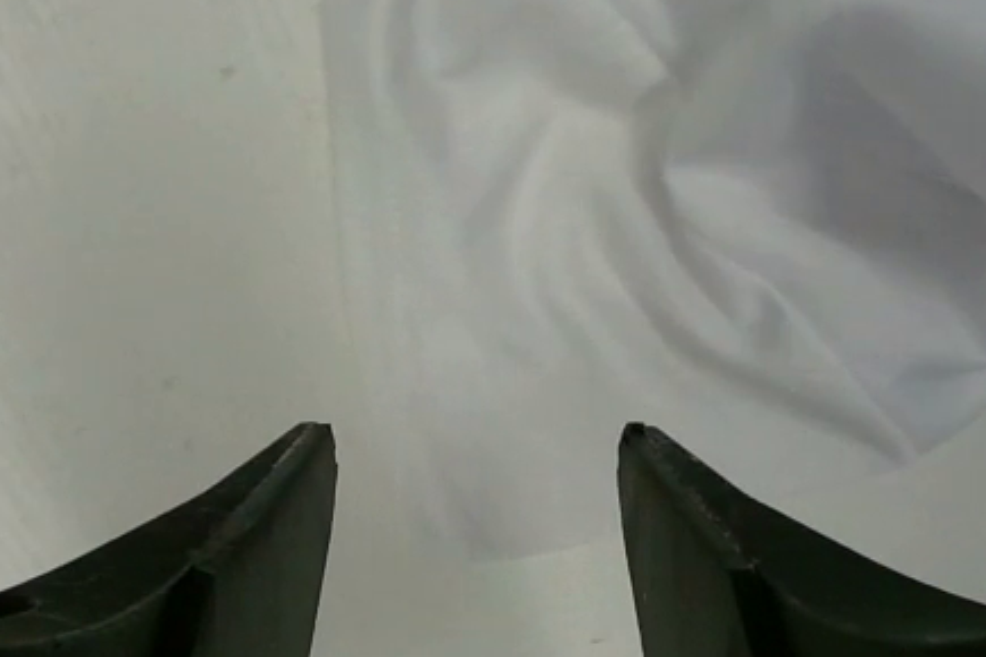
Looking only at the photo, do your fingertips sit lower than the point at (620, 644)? No
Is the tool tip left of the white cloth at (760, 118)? Yes
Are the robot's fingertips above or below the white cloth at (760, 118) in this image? Below
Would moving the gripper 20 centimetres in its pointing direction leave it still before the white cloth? No
